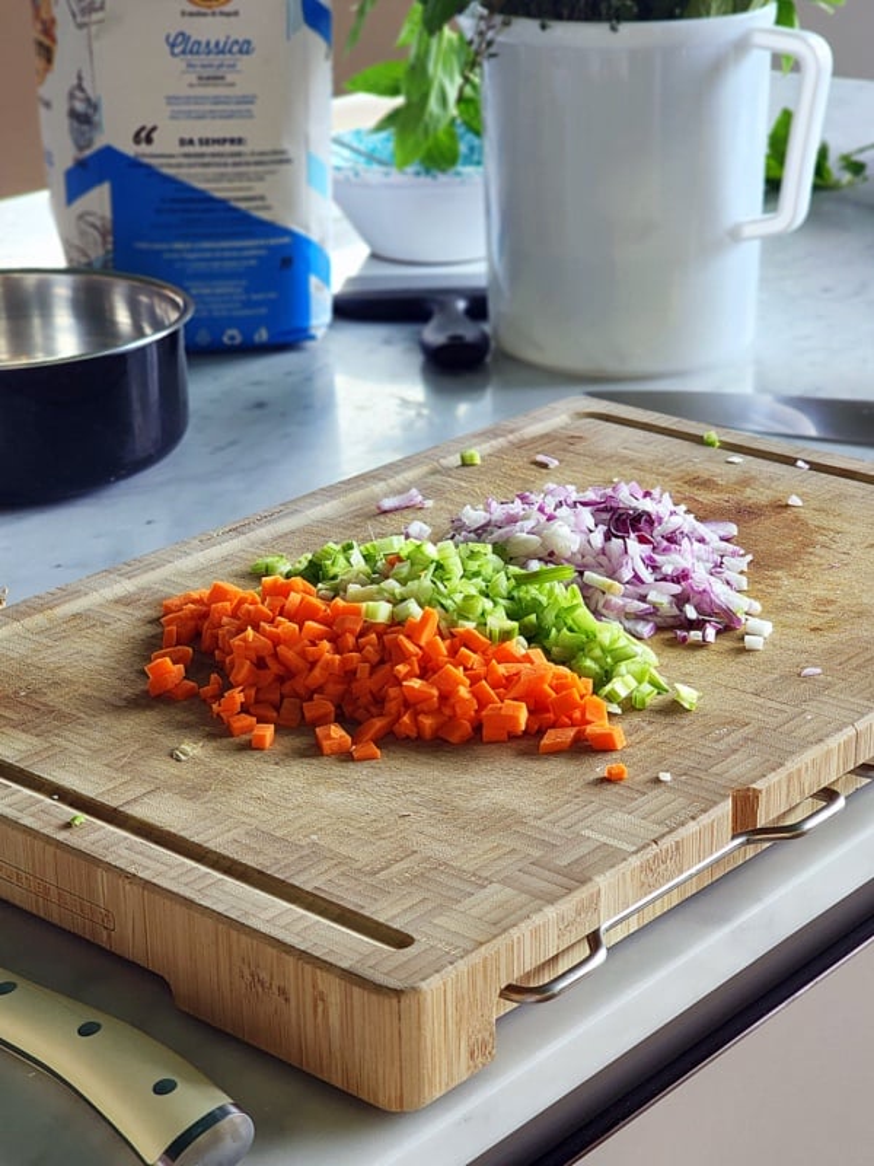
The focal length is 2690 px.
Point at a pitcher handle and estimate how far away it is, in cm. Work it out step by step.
Position in the image: (800, 130)
Edge pixels: (782, 233), (806, 32)
Size in pixels = √((806 − 782)² + (233 − 32)²) = 202 px
Actual size ≈ 9.2 cm
Depth = focal length × actual size / size in pixels = 2690 × 9.2 / 202 = 122.5 cm
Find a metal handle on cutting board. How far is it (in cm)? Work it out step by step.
Position in the image: (666, 889)
Edge pixels: (512, 1000), (835, 790)
Size in pixels = √((835 − 512)² + (1000 − 790)²) = 385 px
Actual size ≈ 11.0 cm
Depth = focal length × actual size / size in pixels = 2690 × 11.0 / 385 = 76.9 cm
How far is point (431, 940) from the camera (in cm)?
74.6
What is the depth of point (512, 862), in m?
0.781
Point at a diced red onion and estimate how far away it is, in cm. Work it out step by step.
Position in the image: (625, 554)
Edge pixels: (465, 507), (759, 604)
Size in pixels = √((759 − 465)² + (604 − 507)²) = 310 px
Actual size ≈ 10.9 cm
Depth = focal length × actual size / size in pixels = 2690 × 10.9 / 310 = 94.6 cm
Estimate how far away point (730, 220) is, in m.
1.226
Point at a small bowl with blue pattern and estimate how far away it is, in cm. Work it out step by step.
Position in the image: (410, 200)
Edge pixels: (331, 161), (484, 236)
Size in pixels = √((484 − 331)² + (236 − 161)²) = 170 px
Actual size ≈ 9.0 cm
Depth = focal length × actual size / size in pixels = 2690 × 9.0 / 170 = 142.4 cm
